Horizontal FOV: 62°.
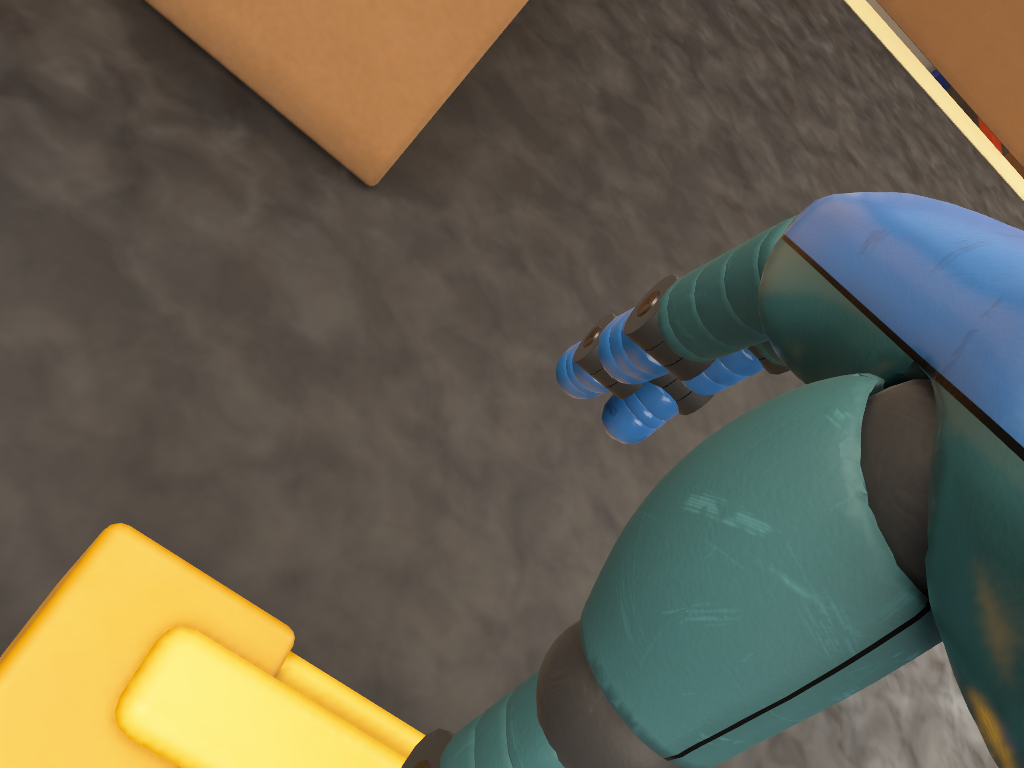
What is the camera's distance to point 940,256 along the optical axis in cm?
9.2

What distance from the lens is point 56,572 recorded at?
1.320 feet

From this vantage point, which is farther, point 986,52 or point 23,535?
point 986,52

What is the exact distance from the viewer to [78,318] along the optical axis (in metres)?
0.46

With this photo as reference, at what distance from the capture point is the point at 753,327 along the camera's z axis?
14.7 cm

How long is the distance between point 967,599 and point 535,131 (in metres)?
0.75

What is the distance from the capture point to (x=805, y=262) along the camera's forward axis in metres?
0.11

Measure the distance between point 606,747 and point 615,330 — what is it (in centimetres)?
10.2

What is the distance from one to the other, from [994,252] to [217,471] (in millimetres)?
439

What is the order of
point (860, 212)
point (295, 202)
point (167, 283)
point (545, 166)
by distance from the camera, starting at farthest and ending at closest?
point (545, 166), point (295, 202), point (167, 283), point (860, 212)

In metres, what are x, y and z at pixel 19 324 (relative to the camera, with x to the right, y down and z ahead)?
(-0.252, -0.030, 0.439)

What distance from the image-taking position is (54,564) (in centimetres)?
40.3

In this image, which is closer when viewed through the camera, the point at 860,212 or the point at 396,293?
the point at 860,212

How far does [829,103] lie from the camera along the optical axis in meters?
1.24

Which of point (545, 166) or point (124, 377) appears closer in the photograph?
point (124, 377)

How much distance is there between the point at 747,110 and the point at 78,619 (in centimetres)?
99.2

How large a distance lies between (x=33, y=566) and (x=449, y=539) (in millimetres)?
232

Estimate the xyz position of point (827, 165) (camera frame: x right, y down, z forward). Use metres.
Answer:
(0.421, -0.292, 1.144)

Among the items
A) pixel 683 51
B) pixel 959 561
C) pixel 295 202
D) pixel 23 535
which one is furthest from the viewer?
pixel 683 51

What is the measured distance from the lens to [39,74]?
0.51 meters

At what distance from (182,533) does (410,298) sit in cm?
23.4

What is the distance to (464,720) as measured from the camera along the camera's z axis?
495 mm

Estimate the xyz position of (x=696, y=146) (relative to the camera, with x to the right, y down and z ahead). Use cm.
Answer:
(20.4, -26.3, 94.9)
